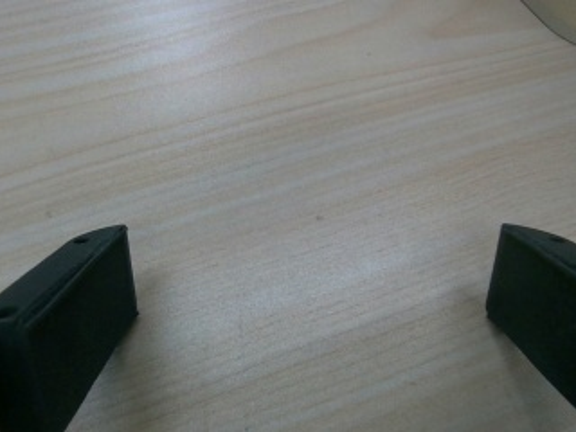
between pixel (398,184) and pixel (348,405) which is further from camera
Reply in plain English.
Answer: I think pixel (398,184).
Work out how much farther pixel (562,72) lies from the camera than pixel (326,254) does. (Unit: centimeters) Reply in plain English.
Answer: Depth difference is 3.5 centimeters.
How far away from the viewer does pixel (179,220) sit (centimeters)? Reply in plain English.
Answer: It's 10.8 centimeters away.
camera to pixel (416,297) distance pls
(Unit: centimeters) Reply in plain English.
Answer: The camera is 10.0 centimeters from pixel (416,297).
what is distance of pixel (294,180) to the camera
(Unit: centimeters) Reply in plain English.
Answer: It's 11.5 centimeters away.
